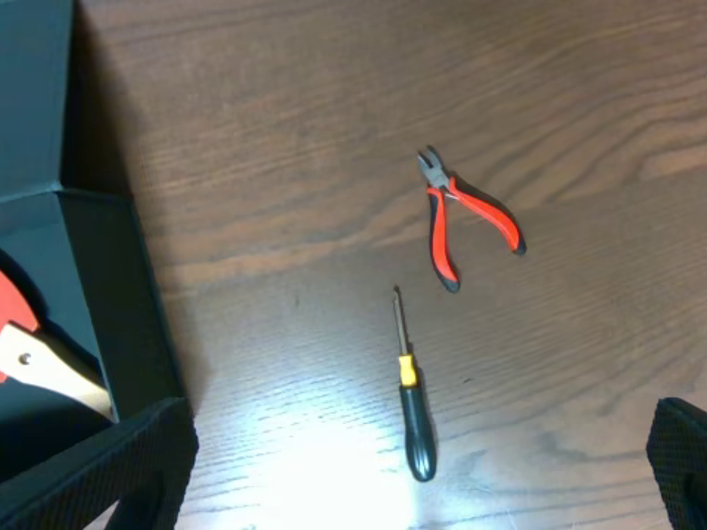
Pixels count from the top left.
**Robot, is the red pliers under 4.7 inches from your finger tips?**
No

**If the end effector travels 10 inches straight along where it's pointed, does it stop short of the screwdriver?**
No

